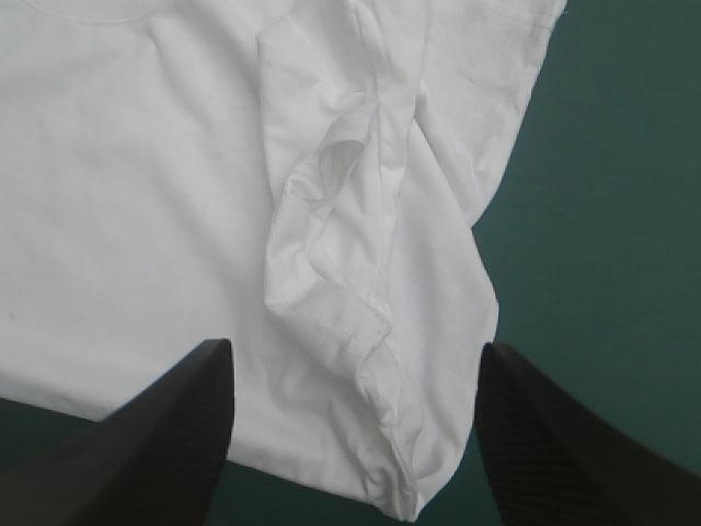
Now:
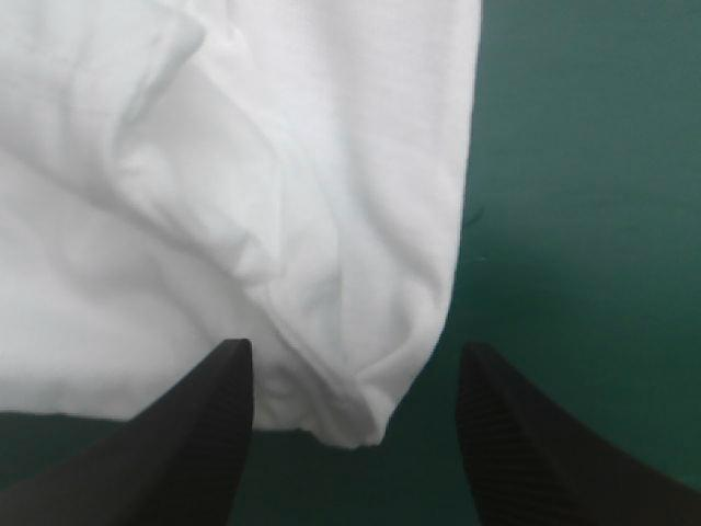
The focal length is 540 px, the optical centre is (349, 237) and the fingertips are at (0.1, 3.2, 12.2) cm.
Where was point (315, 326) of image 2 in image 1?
[407, 451]
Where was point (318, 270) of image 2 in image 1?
[412, 426]
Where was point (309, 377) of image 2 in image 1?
[396, 475]
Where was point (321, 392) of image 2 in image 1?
[399, 484]
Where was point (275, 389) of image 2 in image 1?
[374, 478]
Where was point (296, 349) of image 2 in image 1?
[397, 460]
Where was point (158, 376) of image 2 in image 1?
[312, 457]
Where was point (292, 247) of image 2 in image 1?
[403, 414]
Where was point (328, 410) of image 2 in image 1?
[398, 494]
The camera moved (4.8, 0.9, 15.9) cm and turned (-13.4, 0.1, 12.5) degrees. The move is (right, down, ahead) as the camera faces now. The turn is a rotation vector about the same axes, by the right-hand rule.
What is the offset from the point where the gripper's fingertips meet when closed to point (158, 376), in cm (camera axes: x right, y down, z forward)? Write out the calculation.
Same point in image 1: (312, 457)
Lens distortion: small
With the camera's turn undone = (312, 457) rotated by (13.4, -0.1, -12.5) degrees = (346, 324)
Parallax in x = 346 - 158 = 188 px
Pixels from centre = 346 - 349 = -3 px
Depth = (focal length * move right - pixels from centre * move ahead) / parallax = (540 * 4.8 - (-3) * 15.9) / 188 = (2592 - (-47.7)) / 188 = 2639.7 / 188 = 14.0 cm
Right of the camera = (x - centre x) * depth / focal length = (158 - 349) * 14.0 / 540 = -5.0 cm
Down from the camera = (y - centre y) * depth / focal length = (376 - 237) * 14.0 / 540 = 3.6 cm
From the fingertips = (right, down, depth) - fingertips = (-5.0, 3.6, 14.0) - (0.1, 3.2, 12.2) = (-5.1, 0.4, 1.8) cm
Between the fingers? no
